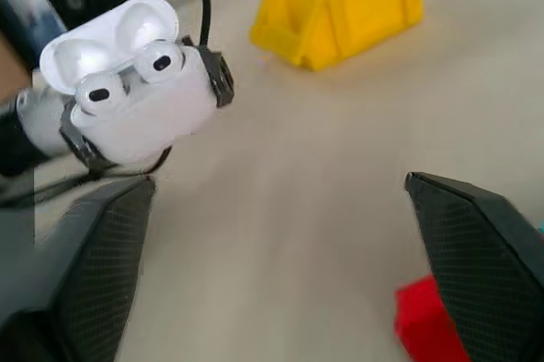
<question>Hey, how wide's the earbud @ (158, 62) in inches? Just the number.</question>
<answer>0.7</answer>
<question>Order the bin @ (348, 0) and the earbud @ (158, 62) by distance to the camera: which is closest?</question>
<answer>earbud</answer>
<question>So how far is the bin @ (348, 0) from the earbud @ (158, 62) in inches? Just the number.</question>
<answer>11.7</answer>
